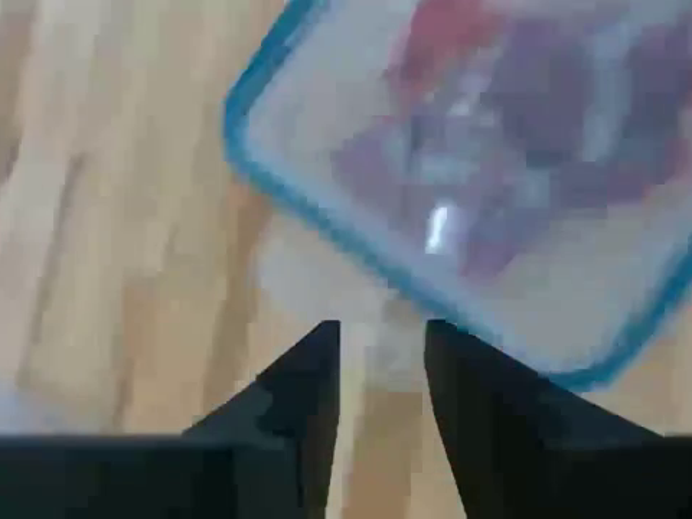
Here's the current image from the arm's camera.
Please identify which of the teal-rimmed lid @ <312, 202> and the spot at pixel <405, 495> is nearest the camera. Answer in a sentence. For the teal-rimmed lid @ <312, 202> versus the spot at pixel <405, 495>, closer to the camera is the spot at pixel <405, 495>.
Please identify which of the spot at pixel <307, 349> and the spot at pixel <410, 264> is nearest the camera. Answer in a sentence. For the spot at pixel <307, 349> versus the spot at pixel <410, 264>, closer to the camera is the spot at pixel <307, 349>.
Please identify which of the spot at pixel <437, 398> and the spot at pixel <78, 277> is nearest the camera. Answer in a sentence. For the spot at pixel <437, 398> versus the spot at pixel <78, 277>, closer to the camera is the spot at pixel <437, 398>.
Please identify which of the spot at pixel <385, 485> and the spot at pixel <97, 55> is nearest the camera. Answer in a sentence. For the spot at pixel <385, 485> versus the spot at pixel <97, 55>, closer to the camera is the spot at pixel <385, 485>.
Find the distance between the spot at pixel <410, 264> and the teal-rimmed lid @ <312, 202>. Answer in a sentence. From the spot at pixel <410, 264> to the teal-rimmed lid @ <312, 202> it is 64 millimeters.
